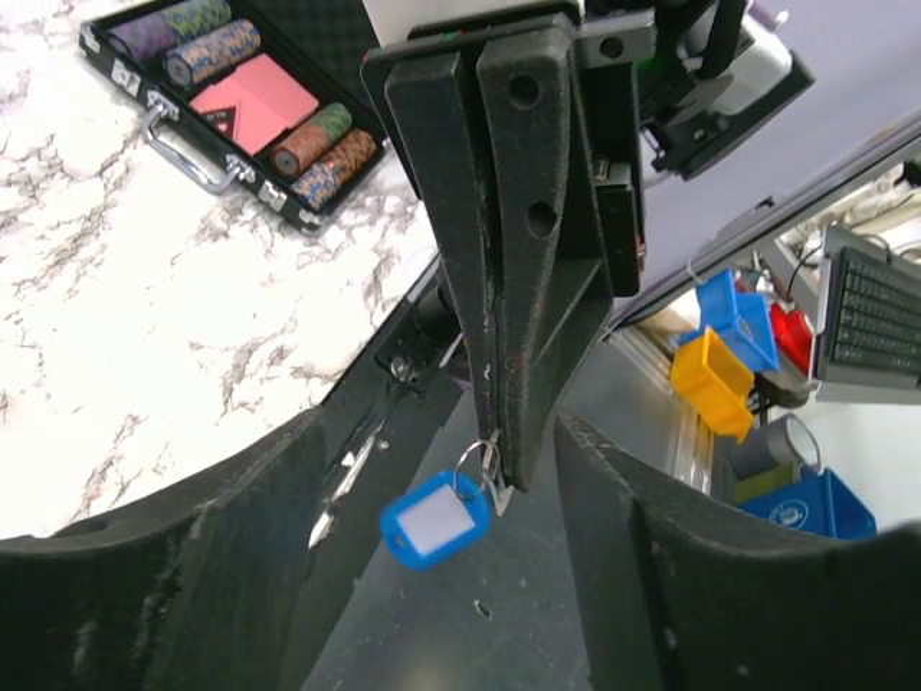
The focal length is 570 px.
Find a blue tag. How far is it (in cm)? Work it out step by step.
Position in the image: (429, 524)
Opposite edges: (415, 490), (455, 551)
Size in pixels = sqrt((455 - 415)**2 + (551 - 490)**2) = 73 px
Physical size ~ 2.2 cm
Distance = focal length * physical size / size in pixels = 570 * 2.2 / 73 = 17.2 cm
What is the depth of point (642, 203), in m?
0.186
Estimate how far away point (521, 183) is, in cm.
15.1
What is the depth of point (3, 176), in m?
0.484
